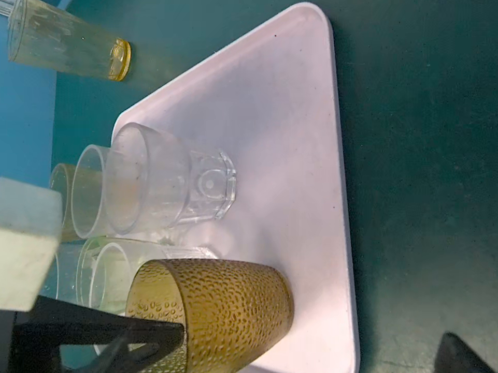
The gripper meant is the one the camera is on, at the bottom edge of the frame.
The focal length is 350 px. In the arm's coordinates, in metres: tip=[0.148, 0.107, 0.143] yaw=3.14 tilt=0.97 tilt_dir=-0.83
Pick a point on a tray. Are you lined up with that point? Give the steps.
Tray: pixel (253, 103)
Where the gripper would land if lowered vertically: (446, 290)
Error right in the image ≈ -0.153 m
Error up in the image ≈ 0.137 m
Image right, in the arm's axes = (cos(yaw), sin(yaw)) = (cos(3.14), sin(3.14)) = (-1.000, 0.002)
Image up, in the arm's axes = (-sin(yaw), cos(yaw)) = (-0.002, -1.000)
Move = error right · image right + error up · image up = -0.153 · (-1.000, 0.002) + 0.137 · (-0.002, -1.000) = (0.153, -0.137) m
New position = tip + move = (0.148, 0.107) + (0.153, -0.137) = (0.301, -0.030) m
Distance to move = √(0.153² + (-0.137)²) = 0.205 m
Lined up (within 0.02 m)? 0.205 ≥ 0.02, so no
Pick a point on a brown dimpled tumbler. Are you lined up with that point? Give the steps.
Brown dimpled tumbler: pixel (229, 299)
Where the gripper would land if lowered vertically: (446, 290)
Error right in the image ≈ -0.105 m
Error up in the image ≈ -0.009 m
Image right, in the arm's axes = (cos(yaw), sin(yaw)) = (cos(3.14), sin(3.14)) = (-1.000, 0.002)
Image up, in the arm's axes = (-sin(yaw), cos(yaw)) = (-0.002, -1.000)
Move = error right · image right + error up · image up = -0.105 · (-1.000, 0.002) + (-0.009) · (-0.002, -1.000) = (0.105, 0.009) m
New position = tip + move = (0.148, 0.107) + (0.105, 0.009) = (0.253, 0.116) m
Distance to move = √(0.105² + 0.009²) = 0.105 m
Lined up (within 0.02 m)? 0.105 ≥ 0.02, so no
